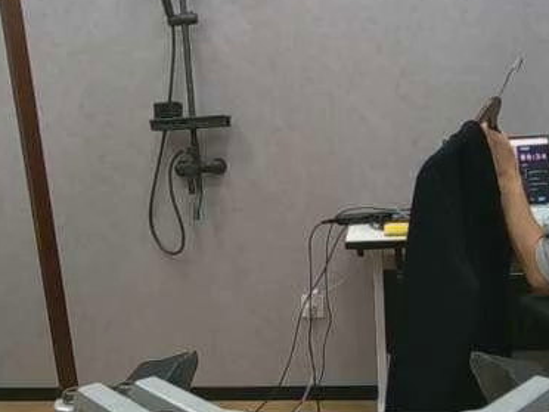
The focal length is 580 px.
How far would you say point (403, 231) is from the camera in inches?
64.28

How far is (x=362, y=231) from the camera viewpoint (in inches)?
68.48

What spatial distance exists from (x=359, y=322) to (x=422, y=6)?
3.762ft

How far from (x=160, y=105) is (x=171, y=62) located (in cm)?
19.4

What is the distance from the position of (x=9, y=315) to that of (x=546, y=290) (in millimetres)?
2119

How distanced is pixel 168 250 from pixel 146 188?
0.251 meters

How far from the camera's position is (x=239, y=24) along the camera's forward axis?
2.101 meters

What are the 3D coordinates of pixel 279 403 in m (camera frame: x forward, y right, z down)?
(2.189, 0.022, 0.756)

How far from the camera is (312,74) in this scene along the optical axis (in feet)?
6.824

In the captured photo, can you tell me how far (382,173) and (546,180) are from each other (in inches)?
21.71

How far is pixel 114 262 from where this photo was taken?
7.577 ft

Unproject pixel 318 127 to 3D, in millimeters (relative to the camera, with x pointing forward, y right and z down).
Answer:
(2100, 160, -280)

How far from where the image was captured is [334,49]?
2.054m

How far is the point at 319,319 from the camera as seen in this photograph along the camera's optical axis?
7.166ft

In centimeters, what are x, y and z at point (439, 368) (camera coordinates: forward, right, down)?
(104.6, 30.5, 30.0)

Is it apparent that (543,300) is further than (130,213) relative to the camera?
No

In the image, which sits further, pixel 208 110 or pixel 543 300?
pixel 208 110

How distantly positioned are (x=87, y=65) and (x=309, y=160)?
0.897 meters

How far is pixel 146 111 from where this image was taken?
7.232 feet

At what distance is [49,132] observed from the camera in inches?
89.42
